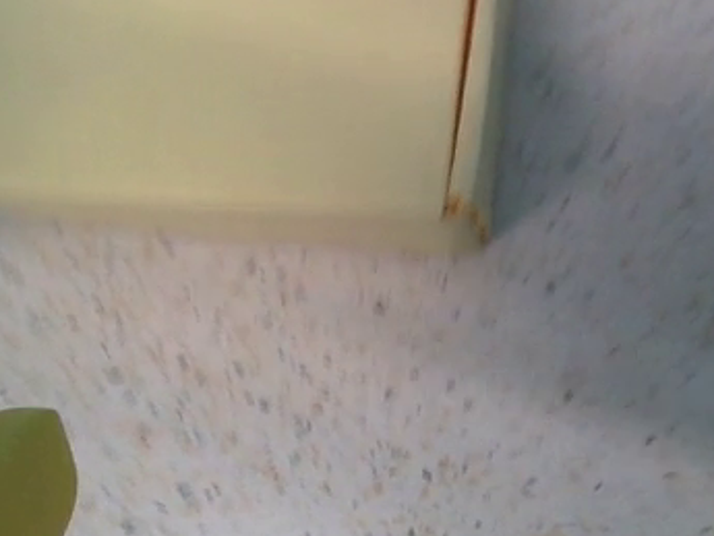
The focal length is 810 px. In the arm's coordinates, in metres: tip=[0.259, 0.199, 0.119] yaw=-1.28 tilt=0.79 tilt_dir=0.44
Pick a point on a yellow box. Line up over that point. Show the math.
Yellow box: at (241, 38)
Where the gripper would land: (541, 432)
Offset right in the image ≈ -0.067 m
Offset up in the image ≈ 0.094 m
Image right, in the arm's axes = (cos(yaw), sin(yaw)) = (cos(-1.28), sin(-1.28)) = (0.287, -0.958)
Image up, in the arm's axes = (-sin(yaw), cos(yaw)) = (0.958, 0.287)
Move = offset right × image right + offset up × image up = -0.067 × (0.287, -0.958) + 0.094 × (0.958, 0.287) = (0.071, 0.091) m
Target = tip + move = (0.259, 0.199) + (0.071, 0.091) = (0.330, 0.290) m
Distance to move = √(0.071² + 0.091²) = 0.115 m
Lined up to begin with (within 0.02 m)? 0.115 ≥ 0.02, so no
